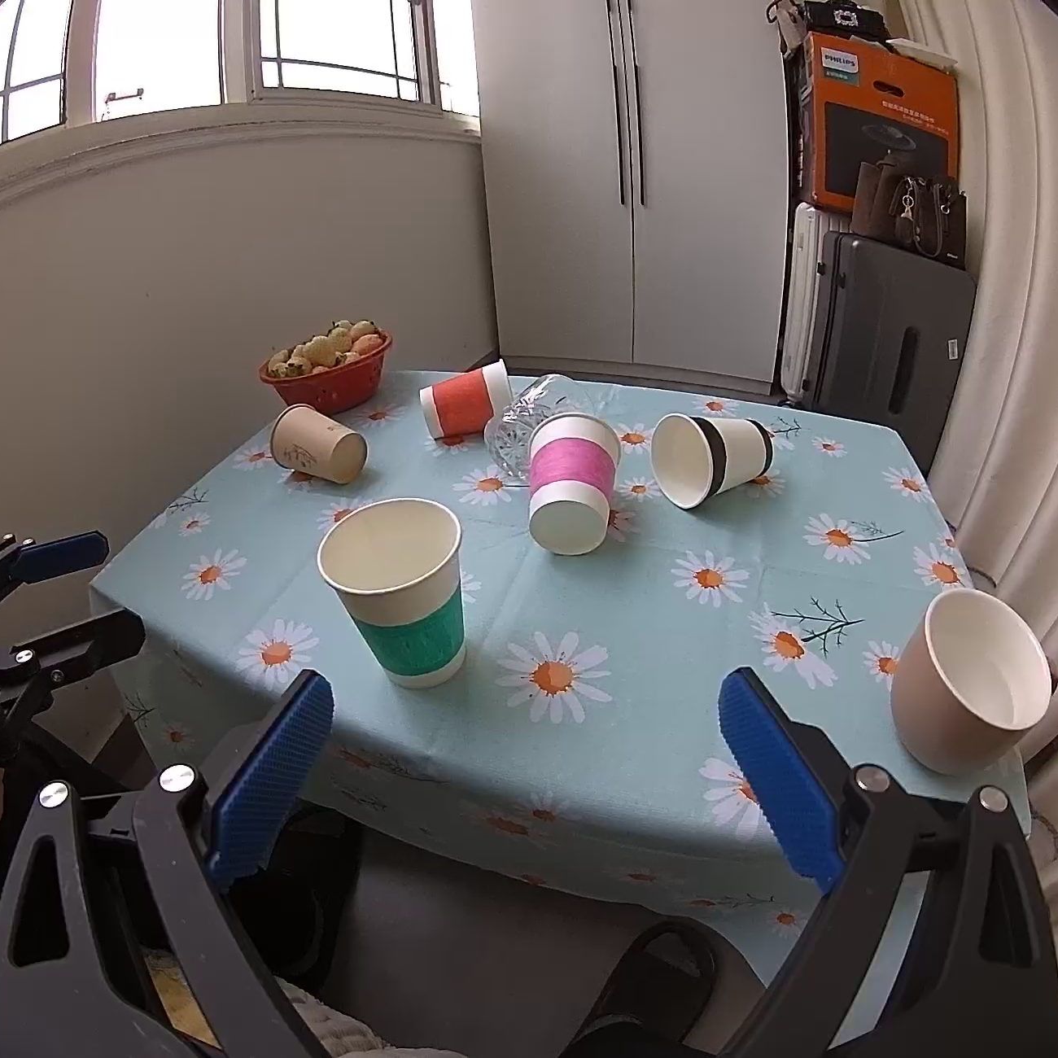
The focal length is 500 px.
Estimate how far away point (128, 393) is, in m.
0.59
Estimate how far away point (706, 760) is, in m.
0.23
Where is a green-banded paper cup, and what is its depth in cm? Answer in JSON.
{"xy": [390, 560], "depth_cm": 27.8}
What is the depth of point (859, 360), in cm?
93.0
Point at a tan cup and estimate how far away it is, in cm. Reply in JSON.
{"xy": [308, 442], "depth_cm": 44.2}
